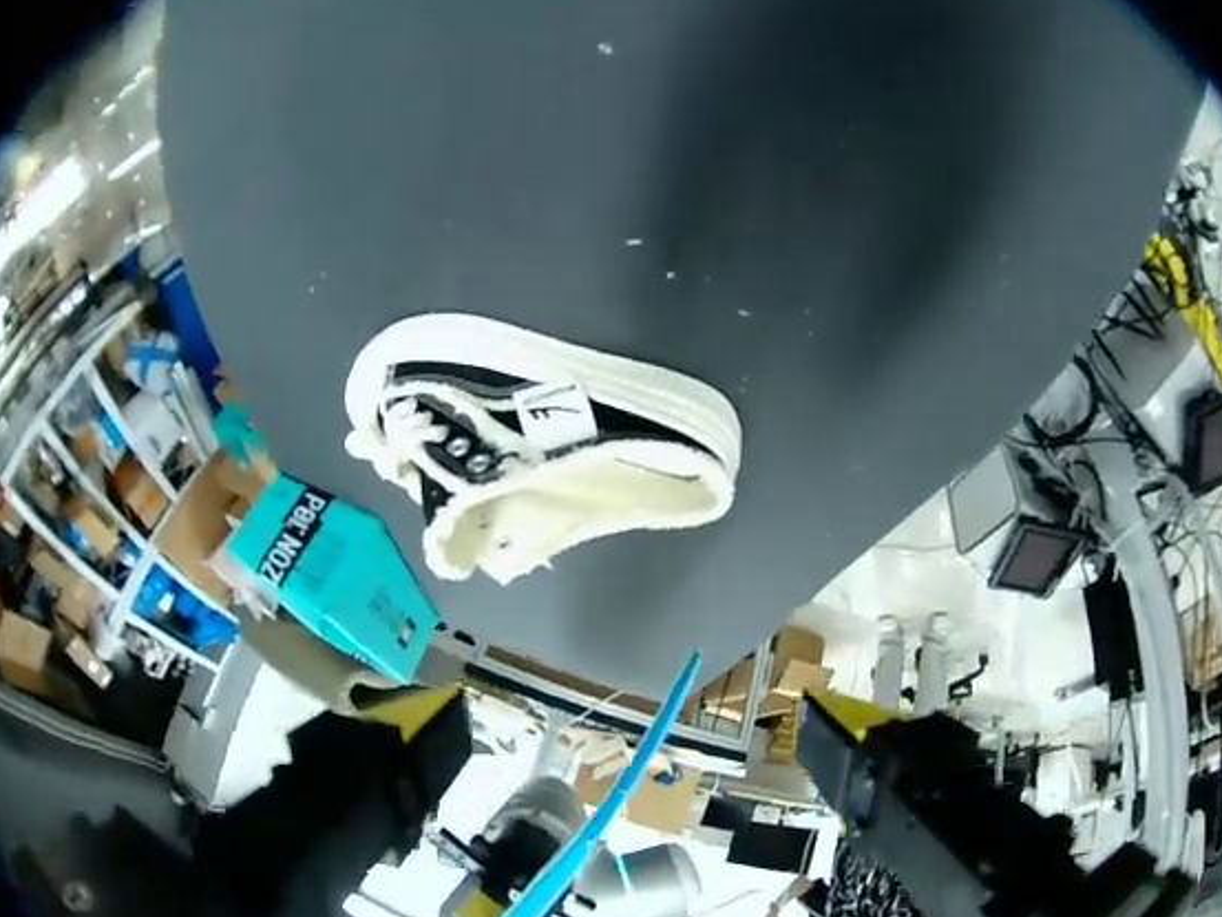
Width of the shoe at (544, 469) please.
roughly 14.3 centimetres
